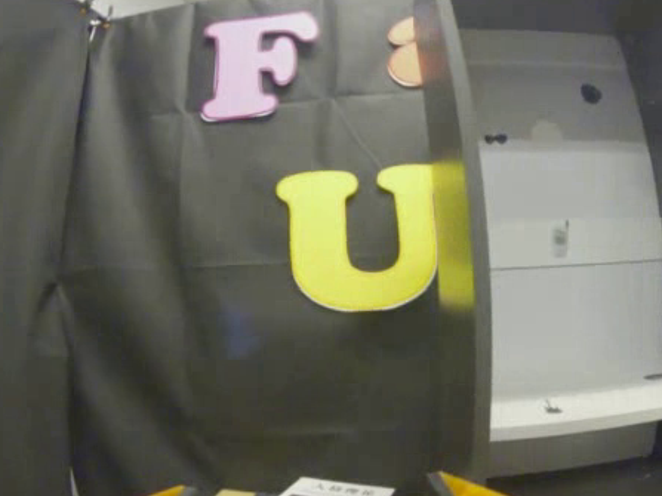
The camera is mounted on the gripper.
> Which has the larger distance to the camera, the spot at pixel (216, 120) or the spot at pixel (476, 153)?
the spot at pixel (216, 120)
> Distance of the spot at pixel (351, 290) from the lens?
38.0 inches
> Estimate depth: the spot at pixel (593, 264).
26.8 inches
> For this image, determine the depth of the spot at pixel (150, 342).
39.0 inches
> What depth would a depth sensor at the camera report for the spot at pixel (11, 99)?
34.0 inches
> Determine whether the spot at pixel (209, 200) is located at a distance greater than 80 inches from the camera. Answer yes or no.
no
> What distance separates the spot at pixel (209, 200) from the spot at pixel (11, 99)?
22.2 inches
